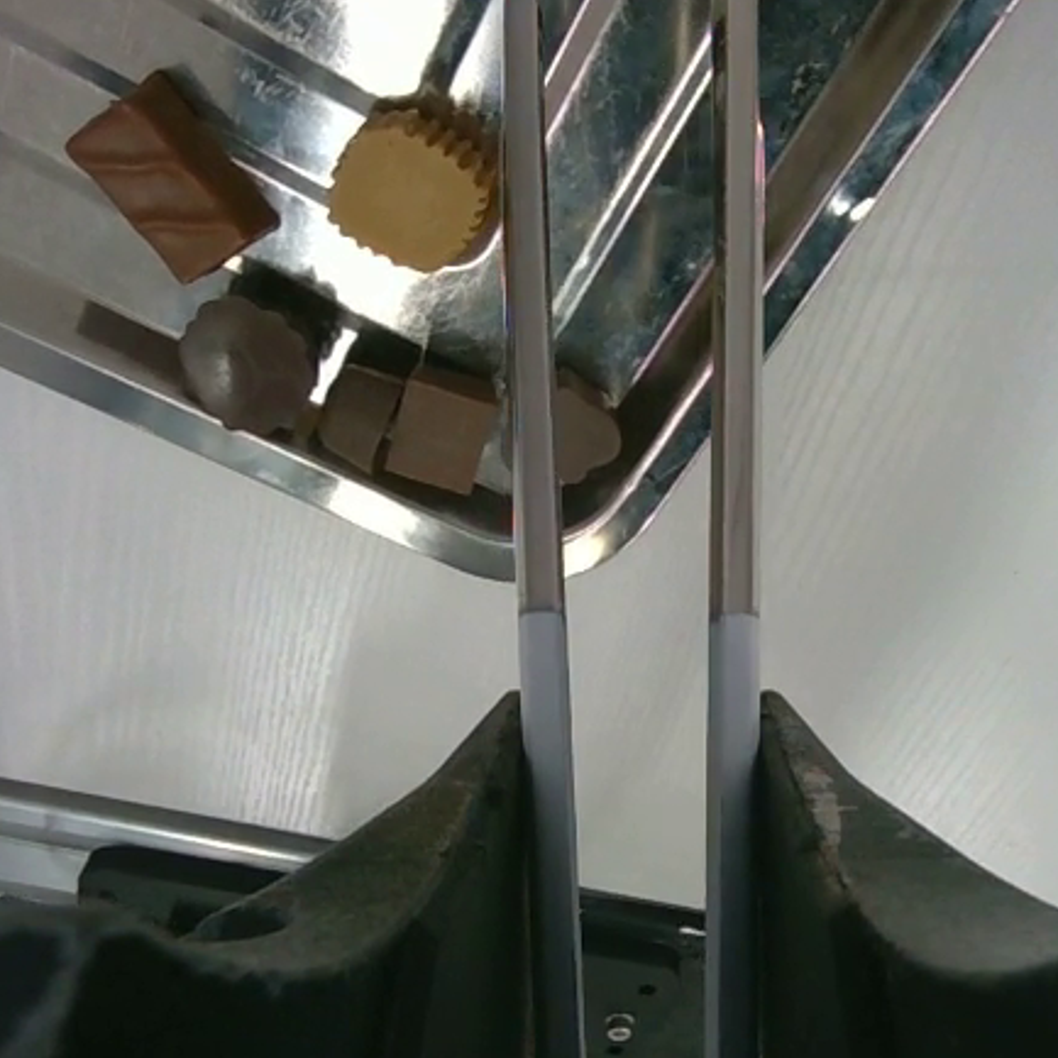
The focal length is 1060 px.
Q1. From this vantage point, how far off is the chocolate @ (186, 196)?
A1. Approximately 20.1 centimetres

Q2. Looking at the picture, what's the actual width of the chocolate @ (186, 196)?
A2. Approximately 2.3 centimetres

